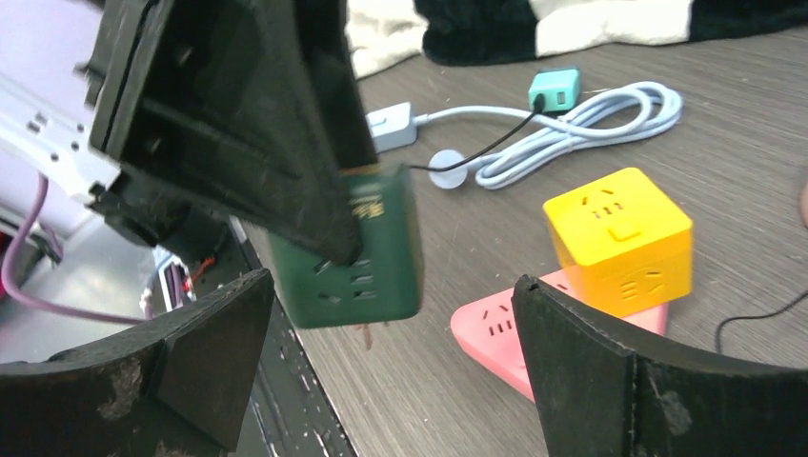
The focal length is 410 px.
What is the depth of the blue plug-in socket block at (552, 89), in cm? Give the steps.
Physical size ~ 4.5 cm
Edge pixels: (529, 89), (579, 89)
Size in the image = 579 - 529 = 50 px
Depth = focal length * physical size / size in the image = 410 * 4.5 / 50 = 36.9 cm
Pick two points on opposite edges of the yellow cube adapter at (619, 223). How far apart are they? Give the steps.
Physical size ~ 8.0 cm
Edge pixels: (603, 178), (649, 307)
Size in the image = sqrt((649 - 603)**2 + (307 - 178)**2) = 137 px
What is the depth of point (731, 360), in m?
0.071
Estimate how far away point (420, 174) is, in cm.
43.5
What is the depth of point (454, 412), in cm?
29.3
